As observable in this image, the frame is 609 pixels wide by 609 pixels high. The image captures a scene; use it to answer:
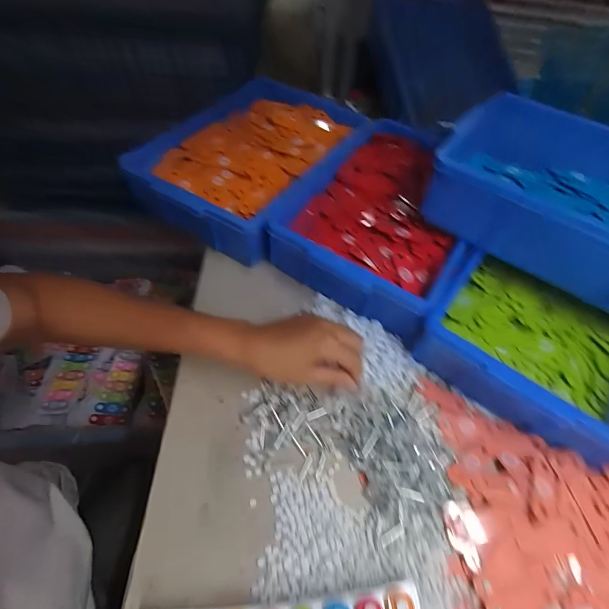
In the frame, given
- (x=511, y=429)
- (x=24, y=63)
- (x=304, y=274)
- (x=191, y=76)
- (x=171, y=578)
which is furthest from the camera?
(x=24, y=63)

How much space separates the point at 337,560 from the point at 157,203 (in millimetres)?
500

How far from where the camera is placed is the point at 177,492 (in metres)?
0.36

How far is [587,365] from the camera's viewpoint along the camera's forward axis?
441 millimetres

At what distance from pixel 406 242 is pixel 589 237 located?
20.6 cm

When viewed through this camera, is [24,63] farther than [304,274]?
Yes

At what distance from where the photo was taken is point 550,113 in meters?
0.49

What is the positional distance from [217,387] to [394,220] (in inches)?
13.36

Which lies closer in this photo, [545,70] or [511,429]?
[511,429]

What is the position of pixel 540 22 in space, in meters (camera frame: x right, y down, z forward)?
(0.604, -0.720, 0.908)

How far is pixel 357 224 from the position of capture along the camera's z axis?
0.51 metres

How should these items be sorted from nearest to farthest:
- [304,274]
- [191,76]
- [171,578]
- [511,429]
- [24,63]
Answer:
1. [171,578]
2. [511,429]
3. [304,274]
4. [191,76]
5. [24,63]

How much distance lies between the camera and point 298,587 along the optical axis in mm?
323

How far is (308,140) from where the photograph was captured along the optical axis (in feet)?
1.98

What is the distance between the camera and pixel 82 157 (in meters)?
1.05

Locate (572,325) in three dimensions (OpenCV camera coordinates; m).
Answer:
(0.354, 0.027, 0.462)

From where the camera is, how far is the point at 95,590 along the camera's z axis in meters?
0.38

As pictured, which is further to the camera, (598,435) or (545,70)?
(545,70)

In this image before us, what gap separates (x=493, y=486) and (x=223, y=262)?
45.4cm

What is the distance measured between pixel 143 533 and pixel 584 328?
22.32 inches

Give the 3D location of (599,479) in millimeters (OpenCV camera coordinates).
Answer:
(316, 187, 371)

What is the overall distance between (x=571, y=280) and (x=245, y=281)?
42.8 centimetres

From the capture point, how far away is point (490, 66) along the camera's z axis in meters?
0.99
